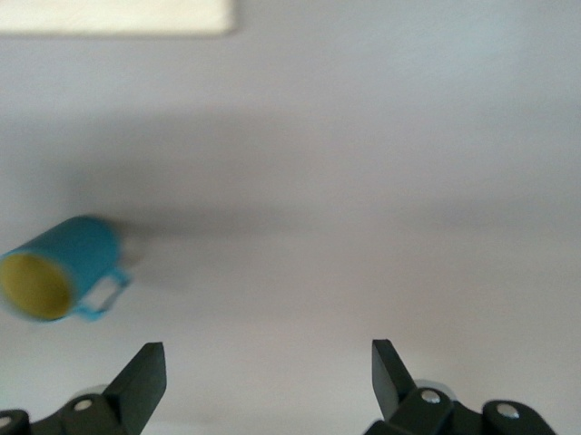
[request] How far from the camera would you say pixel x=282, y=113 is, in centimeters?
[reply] 35.8
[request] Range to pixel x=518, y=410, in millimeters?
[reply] 93
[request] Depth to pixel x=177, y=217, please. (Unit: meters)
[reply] 0.404
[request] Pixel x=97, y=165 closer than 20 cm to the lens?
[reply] no
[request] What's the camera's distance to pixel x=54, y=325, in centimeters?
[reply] 46.5
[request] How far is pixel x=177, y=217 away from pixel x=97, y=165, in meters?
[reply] 0.101
